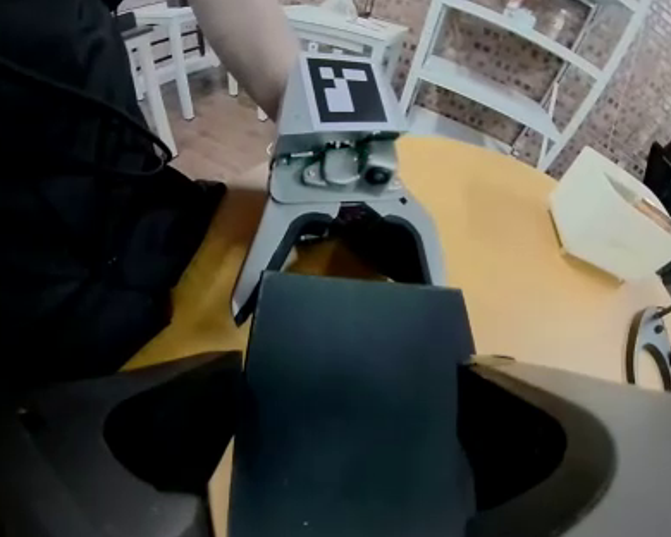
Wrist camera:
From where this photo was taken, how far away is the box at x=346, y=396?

The box at x=346, y=396 sits about 124 millimeters away.

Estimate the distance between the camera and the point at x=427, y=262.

I'd say 211 millimeters.

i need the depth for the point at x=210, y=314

Looks like 231 millimeters.

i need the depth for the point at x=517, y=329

Looks like 251 millimeters.

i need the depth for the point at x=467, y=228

I'd say 324 millimeters.

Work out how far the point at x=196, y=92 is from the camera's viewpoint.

Around 2109 millimeters.

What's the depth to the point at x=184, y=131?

I'd estimate 1773 millimeters.

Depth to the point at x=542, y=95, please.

Roughly 1354 millimeters from the viewpoint.

